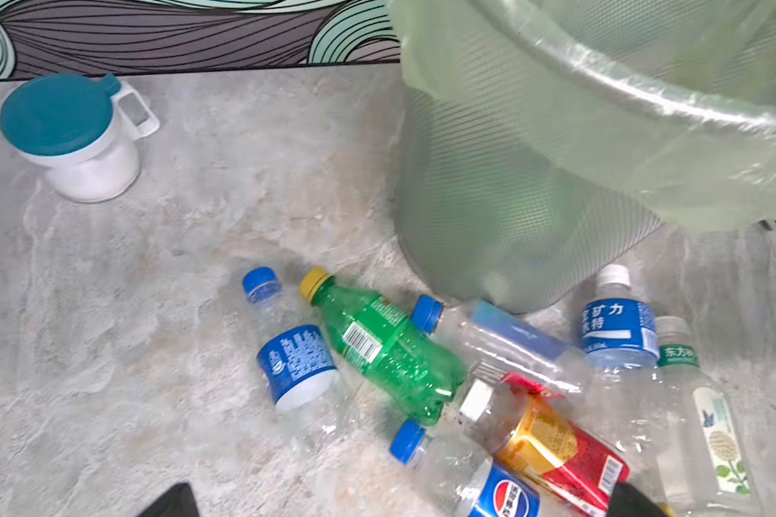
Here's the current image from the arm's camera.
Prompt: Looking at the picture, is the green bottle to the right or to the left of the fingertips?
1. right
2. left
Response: 2

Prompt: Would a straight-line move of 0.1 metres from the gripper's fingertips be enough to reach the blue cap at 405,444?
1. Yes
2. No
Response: 2

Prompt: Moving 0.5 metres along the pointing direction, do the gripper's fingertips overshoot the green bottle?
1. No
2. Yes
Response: 2

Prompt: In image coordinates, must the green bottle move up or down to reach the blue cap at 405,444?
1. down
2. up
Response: 1

